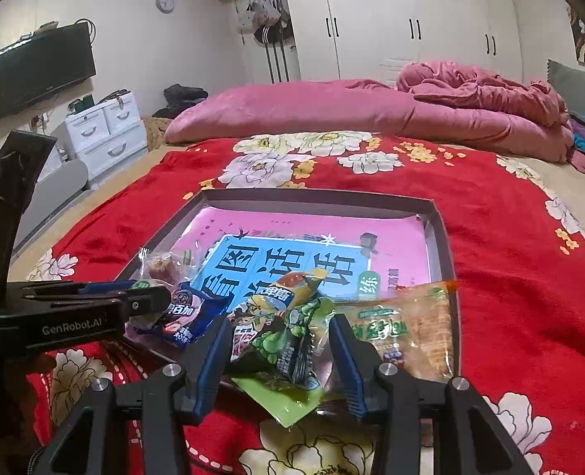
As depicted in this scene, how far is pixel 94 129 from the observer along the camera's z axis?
3.444 feet

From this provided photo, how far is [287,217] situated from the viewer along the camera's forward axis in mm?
304

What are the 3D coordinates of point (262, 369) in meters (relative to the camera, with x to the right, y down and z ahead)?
(-0.017, 0.074, 0.129)

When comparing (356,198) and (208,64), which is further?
(208,64)

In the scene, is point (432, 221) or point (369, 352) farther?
point (432, 221)

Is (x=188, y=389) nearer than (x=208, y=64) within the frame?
Yes

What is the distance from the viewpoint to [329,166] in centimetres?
37.1

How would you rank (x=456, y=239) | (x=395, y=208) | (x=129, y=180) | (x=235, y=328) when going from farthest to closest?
(x=129, y=180) → (x=395, y=208) → (x=456, y=239) → (x=235, y=328)

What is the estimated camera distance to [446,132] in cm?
51.4

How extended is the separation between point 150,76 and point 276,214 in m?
2.294

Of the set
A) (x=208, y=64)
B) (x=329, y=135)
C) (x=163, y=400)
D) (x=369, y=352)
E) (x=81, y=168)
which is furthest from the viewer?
(x=208, y=64)

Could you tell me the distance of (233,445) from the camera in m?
0.118

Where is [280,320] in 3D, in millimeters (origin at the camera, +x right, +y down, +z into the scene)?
(-6, 46, 135)

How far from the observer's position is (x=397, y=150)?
40.8cm

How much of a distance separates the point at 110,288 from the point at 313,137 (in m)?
0.483

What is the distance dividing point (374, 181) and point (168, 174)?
43.0 centimetres

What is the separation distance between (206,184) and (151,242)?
0.580ft

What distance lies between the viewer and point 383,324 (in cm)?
11.9

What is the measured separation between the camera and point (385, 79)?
6.603 feet

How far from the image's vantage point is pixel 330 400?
0.359ft

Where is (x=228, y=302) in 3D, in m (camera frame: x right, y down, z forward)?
(-0.051, 0.052, 0.193)

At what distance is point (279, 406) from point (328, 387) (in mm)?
28

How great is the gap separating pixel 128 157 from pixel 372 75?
2.238 meters
